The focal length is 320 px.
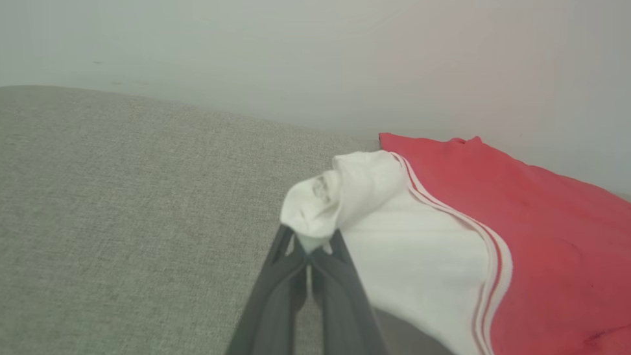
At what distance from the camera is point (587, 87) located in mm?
461

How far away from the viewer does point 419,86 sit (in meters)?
0.471

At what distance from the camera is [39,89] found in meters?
0.306

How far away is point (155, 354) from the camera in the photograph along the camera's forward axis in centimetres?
14.1

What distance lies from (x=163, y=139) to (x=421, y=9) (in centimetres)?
35.0

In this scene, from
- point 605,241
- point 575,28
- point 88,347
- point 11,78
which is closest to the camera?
point 88,347

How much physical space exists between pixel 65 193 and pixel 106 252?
6.0 centimetres

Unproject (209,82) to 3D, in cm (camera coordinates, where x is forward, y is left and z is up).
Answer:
(48.0, 15.8, 14.1)

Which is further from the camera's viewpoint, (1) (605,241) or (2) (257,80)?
(2) (257,80)

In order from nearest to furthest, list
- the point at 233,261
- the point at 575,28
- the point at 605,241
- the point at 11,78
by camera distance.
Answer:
the point at 233,261
the point at 605,241
the point at 575,28
the point at 11,78

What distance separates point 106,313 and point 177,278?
0.115 feet

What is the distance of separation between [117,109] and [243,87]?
0.701ft

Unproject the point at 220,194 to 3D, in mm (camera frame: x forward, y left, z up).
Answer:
(225, 68, -12)

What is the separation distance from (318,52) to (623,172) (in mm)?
607

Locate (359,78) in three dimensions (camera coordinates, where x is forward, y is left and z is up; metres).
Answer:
(0.467, -0.064, 0.144)

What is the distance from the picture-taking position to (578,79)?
45.5 centimetres

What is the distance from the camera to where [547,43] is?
16.76 inches

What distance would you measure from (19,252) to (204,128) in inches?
6.58

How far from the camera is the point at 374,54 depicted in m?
0.445

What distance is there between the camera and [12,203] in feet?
0.619

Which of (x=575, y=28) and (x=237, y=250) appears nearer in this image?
(x=237, y=250)

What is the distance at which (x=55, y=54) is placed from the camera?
1.513 feet

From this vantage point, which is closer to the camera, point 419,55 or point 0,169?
point 0,169
